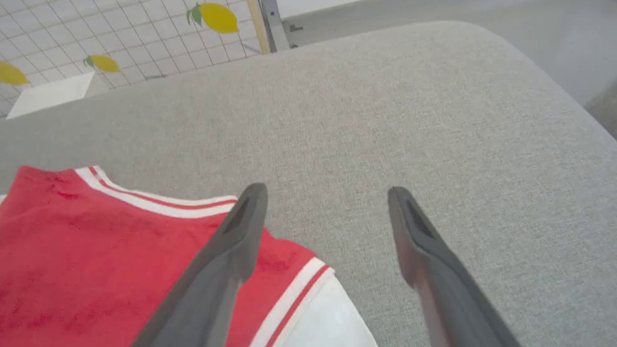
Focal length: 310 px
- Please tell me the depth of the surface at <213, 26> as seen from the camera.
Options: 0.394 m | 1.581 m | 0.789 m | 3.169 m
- 0.789 m
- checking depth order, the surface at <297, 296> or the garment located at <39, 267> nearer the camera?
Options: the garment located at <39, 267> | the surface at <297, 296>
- the surface at <297, 296>
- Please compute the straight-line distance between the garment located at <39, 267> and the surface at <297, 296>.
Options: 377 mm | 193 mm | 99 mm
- 193 mm
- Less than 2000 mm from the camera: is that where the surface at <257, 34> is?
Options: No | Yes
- Yes
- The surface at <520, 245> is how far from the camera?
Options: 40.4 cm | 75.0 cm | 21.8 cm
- 21.8 cm
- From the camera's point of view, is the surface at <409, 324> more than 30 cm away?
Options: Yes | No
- No
